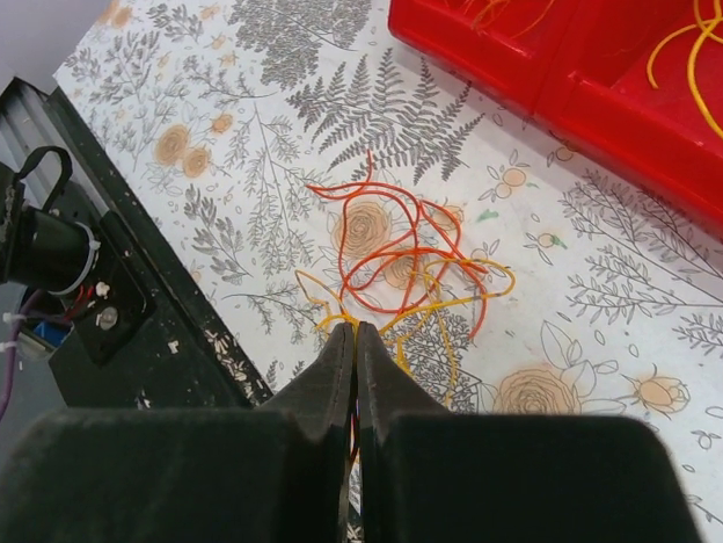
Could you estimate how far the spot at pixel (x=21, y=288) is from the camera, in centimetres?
43.9 centimetres
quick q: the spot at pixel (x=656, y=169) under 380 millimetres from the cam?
Yes
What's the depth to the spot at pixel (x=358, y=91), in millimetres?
330 millimetres
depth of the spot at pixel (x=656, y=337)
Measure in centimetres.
21.3 centimetres
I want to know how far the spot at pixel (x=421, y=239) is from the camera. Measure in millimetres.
276 millimetres
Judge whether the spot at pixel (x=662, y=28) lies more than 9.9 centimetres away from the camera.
Yes
